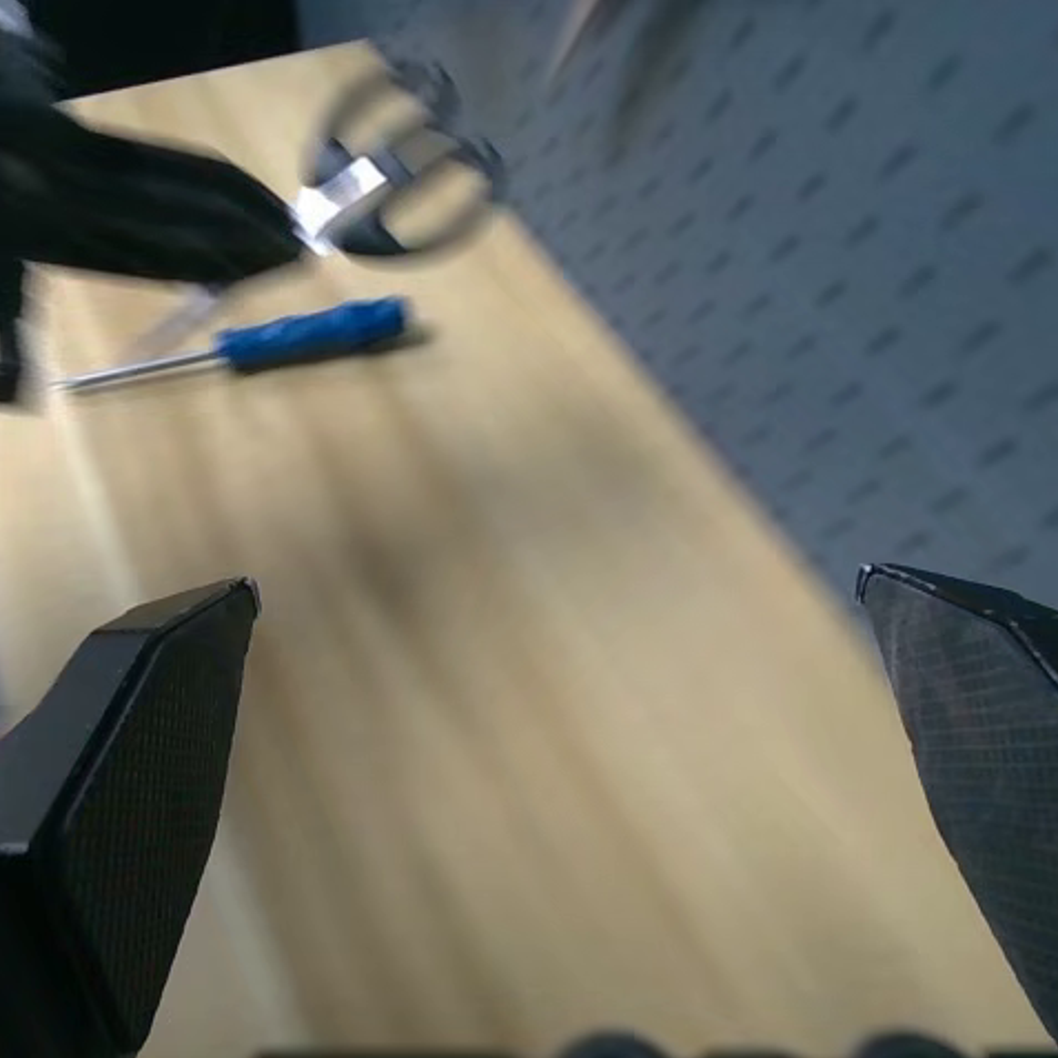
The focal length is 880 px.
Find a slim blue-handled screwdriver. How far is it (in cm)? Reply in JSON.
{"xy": [355, 327], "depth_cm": 39.2}
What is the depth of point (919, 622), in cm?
9.3
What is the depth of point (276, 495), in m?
0.354
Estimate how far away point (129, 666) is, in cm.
7.5
